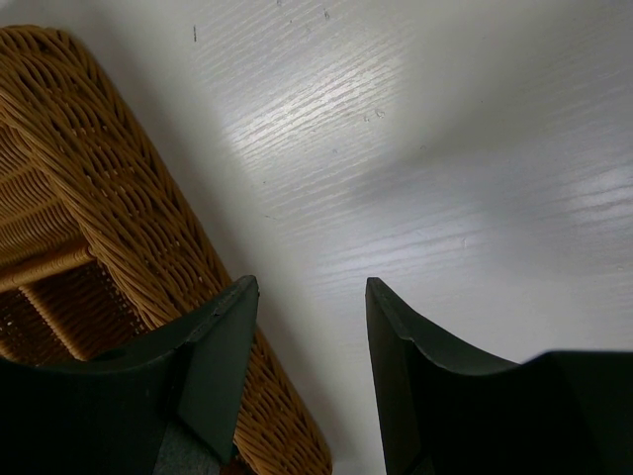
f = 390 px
Q: Measured from the camera, is pixel (90,32) farther than pixel (260,444)? True or false?
A: false
Q: Quick sanity check: pixel (587,40) more than 7 centimetres out from the camera? True or false?
A: true
Q: distance from camera to pixel (32,159) (centimeters)?
A: It's roughly 17 centimetres from the lens.
Q: Which one's further back, pixel (318,292) or pixel (456,151)?
A: Pixel (318,292) lies farther out.
Q: What's the camera depth reading for pixel (260,381) (centimeters)?
A: Estimated at 25 centimetres.
Q: Let me check the distance from pixel (587,40) to pixel (456,151). Report lengths in centimeters.
A: Straight line: 6 centimetres.
